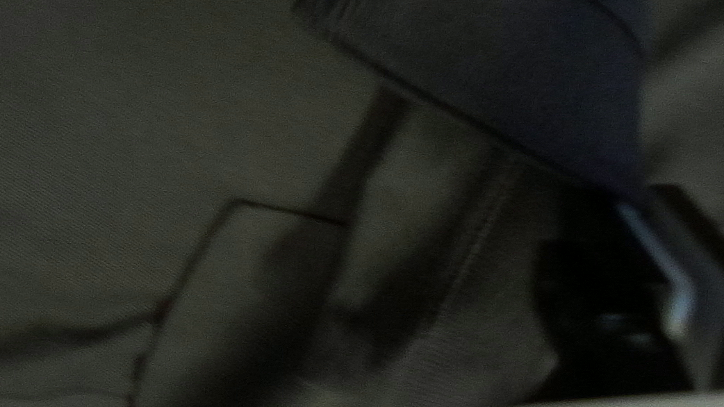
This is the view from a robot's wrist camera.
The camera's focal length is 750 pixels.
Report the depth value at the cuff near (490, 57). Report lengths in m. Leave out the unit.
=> 0.155
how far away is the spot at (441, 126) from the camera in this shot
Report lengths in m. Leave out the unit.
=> 0.172
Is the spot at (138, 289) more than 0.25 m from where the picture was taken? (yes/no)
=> No
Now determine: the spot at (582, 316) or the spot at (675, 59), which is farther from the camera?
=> spot at (675, 59)
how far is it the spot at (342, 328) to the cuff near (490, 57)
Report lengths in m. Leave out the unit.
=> 0.079
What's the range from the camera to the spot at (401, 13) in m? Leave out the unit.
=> 0.151
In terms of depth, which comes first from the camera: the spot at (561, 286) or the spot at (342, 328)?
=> spot at (561, 286)
